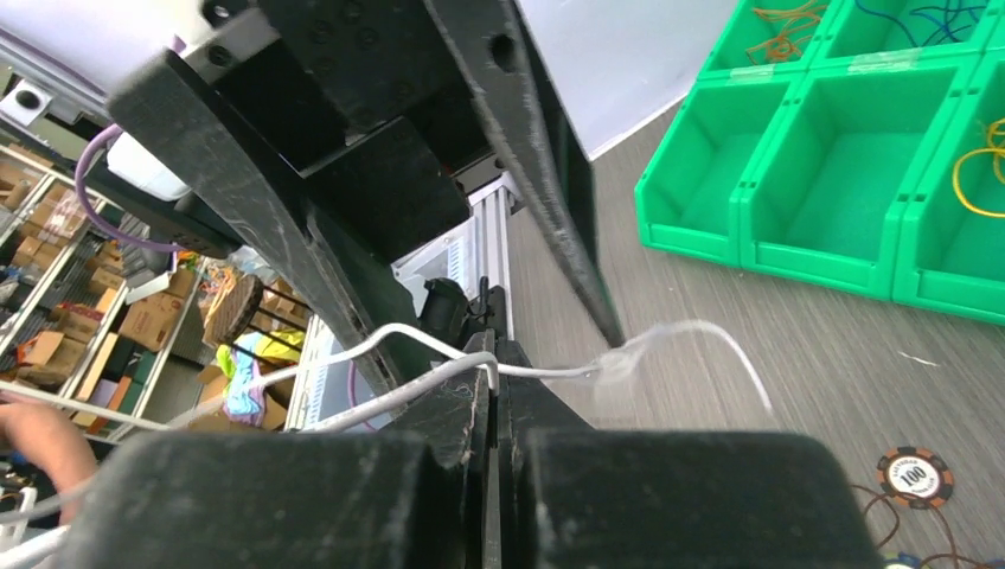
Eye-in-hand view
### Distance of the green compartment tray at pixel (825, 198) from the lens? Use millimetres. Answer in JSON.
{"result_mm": 473}

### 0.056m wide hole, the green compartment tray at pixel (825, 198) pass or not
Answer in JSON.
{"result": false}

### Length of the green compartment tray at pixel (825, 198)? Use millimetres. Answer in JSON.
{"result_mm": 182}

